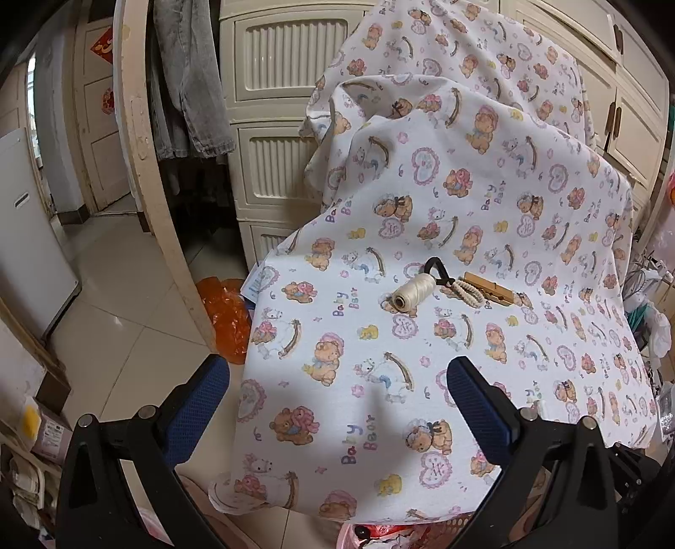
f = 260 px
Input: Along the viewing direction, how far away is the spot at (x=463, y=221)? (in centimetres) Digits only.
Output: 24.4
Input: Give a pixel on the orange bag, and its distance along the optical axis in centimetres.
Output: (x=228, y=312), 61.5 centimeters
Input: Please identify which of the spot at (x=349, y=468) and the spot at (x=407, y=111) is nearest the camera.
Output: spot at (x=349, y=468)
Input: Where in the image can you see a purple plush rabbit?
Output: Not visible
